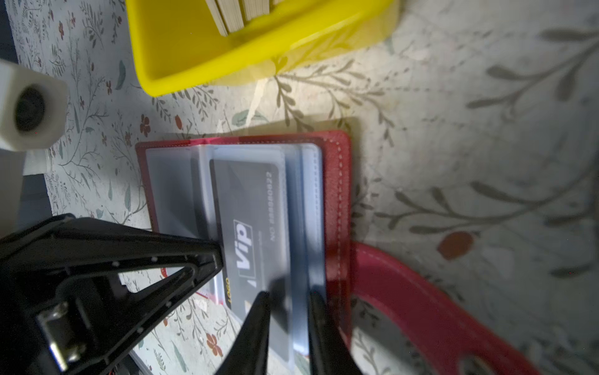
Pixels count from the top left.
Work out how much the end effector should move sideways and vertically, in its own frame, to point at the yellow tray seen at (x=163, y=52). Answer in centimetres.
left 5.0 cm, up 9.4 cm
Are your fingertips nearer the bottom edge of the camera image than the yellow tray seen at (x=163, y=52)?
yes
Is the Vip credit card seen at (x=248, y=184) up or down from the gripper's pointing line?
up
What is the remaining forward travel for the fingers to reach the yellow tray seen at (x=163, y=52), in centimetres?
about 3.0 cm
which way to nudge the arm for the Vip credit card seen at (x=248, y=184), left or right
left
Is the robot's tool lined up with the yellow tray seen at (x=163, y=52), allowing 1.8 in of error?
no
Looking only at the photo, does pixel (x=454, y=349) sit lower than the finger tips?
yes
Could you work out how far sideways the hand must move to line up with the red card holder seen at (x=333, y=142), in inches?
right 0.6 in
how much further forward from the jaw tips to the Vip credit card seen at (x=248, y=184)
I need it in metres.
about 0.023 m
